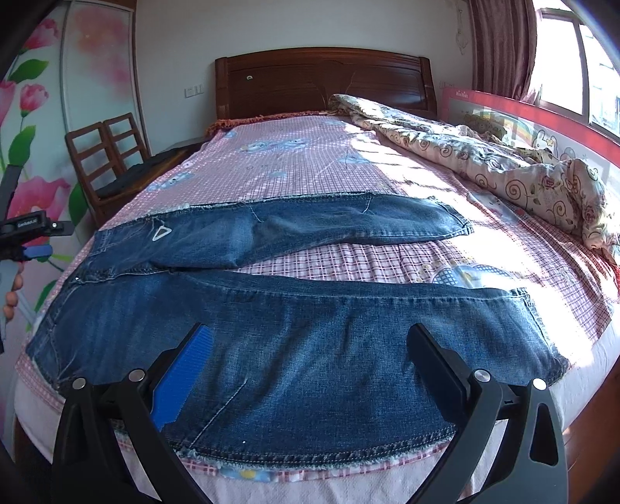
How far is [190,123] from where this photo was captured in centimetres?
159.4

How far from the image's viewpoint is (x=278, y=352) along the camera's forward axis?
0.686ft

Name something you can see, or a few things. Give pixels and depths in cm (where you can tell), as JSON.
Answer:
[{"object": "headboard", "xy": [321, 81], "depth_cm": 146.1}, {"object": "rumpled quilt", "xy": [503, 166], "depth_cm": 46.2}, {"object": "hem", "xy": [538, 317]}, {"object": "bed", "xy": [310, 154], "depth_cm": 75.1}]

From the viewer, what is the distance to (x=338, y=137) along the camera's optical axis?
930 millimetres

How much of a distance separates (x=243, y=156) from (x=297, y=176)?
35.1cm

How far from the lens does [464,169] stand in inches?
21.96

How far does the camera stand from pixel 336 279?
0.29 meters

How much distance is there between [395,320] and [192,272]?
260 mm

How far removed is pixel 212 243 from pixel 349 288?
0.646 ft

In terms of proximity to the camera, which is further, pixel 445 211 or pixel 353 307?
pixel 445 211

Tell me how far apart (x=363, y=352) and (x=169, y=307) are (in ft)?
0.74

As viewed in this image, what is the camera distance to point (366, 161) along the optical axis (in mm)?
690

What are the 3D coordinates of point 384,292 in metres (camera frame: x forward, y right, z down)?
(0.261, 0.084, 0.037)

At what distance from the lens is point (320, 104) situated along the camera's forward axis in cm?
155.7

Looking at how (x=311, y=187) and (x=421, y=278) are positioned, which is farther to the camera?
(x=311, y=187)

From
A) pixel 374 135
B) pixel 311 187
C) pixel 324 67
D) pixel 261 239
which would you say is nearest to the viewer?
pixel 261 239

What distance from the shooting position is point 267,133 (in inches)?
41.83

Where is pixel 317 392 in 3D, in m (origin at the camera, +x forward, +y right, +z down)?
(0.178, 0.006, 0.111)
